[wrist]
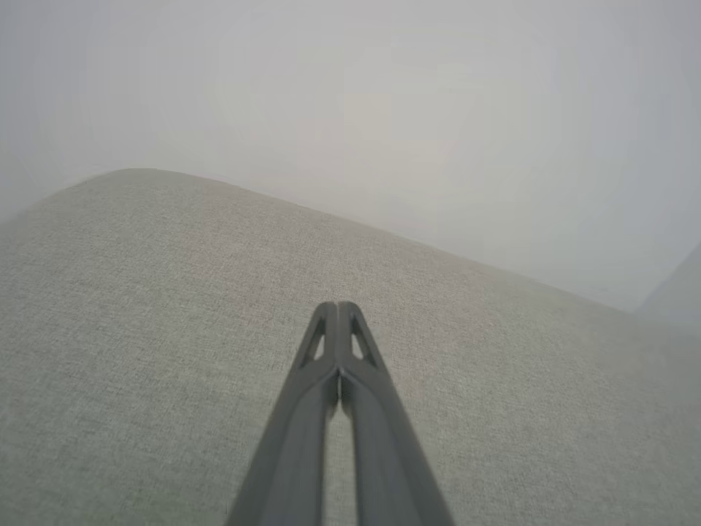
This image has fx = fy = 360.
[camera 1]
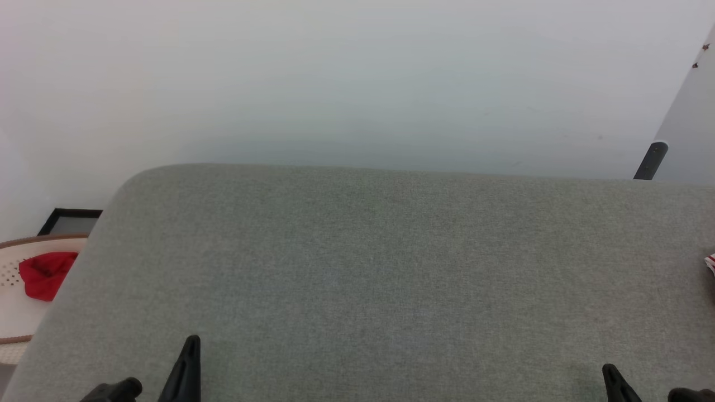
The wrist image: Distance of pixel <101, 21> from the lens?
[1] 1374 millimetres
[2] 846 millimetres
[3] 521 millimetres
3
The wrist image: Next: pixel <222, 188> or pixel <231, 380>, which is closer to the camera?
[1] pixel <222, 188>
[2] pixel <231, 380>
2
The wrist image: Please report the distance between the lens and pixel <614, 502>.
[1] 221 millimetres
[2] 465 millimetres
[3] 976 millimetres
1
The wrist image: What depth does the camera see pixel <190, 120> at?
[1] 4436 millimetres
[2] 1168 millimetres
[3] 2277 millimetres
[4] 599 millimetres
4
